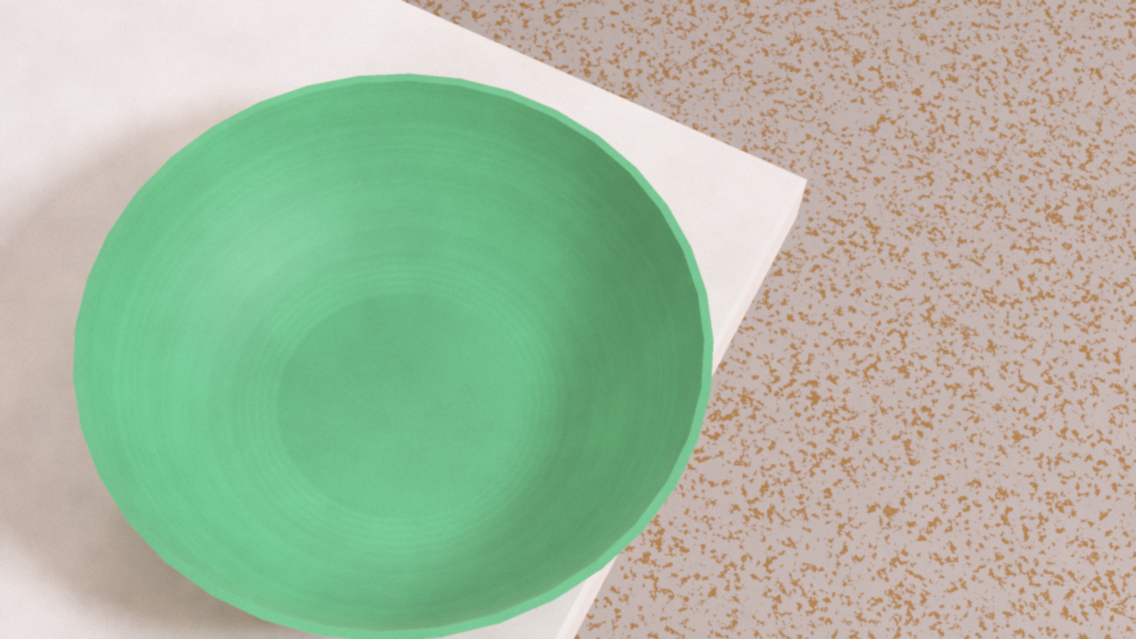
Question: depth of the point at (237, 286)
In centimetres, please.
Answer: The point at (237, 286) has a depth from the camera of 61.1 cm.

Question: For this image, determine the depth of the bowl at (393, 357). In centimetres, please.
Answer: The depth of the bowl at (393, 357) is 61.3 cm.

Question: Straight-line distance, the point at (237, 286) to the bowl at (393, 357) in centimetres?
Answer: The straight-line distance between the point at (237, 286) and the bowl at (393, 357) is 5.7 cm.

